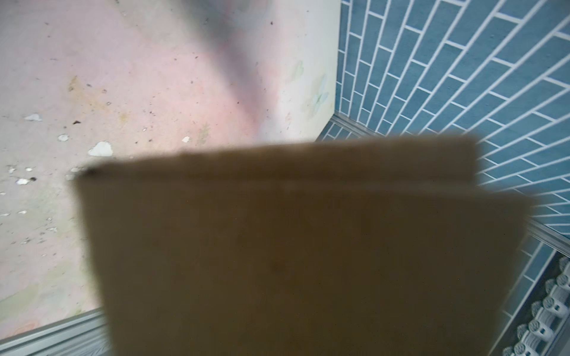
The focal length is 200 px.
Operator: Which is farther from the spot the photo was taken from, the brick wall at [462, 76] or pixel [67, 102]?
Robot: the brick wall at [462, 76]
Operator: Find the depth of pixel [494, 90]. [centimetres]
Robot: roughly 40.3 centimetres
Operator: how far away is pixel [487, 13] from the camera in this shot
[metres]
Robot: roughly 0.323 metres
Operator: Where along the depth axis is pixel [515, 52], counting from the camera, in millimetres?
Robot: roughly 339 millimetres
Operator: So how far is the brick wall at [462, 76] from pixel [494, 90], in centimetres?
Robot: roughly 6.0 centimetres
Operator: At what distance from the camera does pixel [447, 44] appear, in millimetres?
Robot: roughly 391 millimetres
